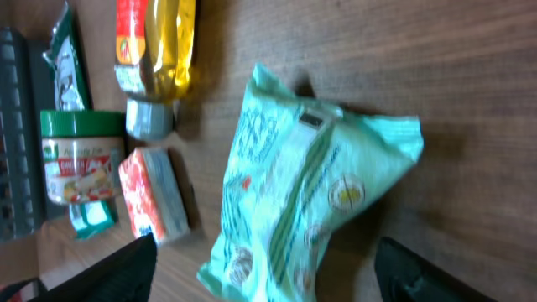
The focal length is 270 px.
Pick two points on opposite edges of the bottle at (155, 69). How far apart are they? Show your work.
Real span: about 4.9 cm
Opposite edges: (115, 68), (189, 70)
Span in pixels = sqrt((189 - 115)^2 + (70 - 68)^2) = 74 px
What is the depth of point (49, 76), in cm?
46.1
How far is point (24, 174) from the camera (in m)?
0.433
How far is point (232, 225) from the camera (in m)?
0.131
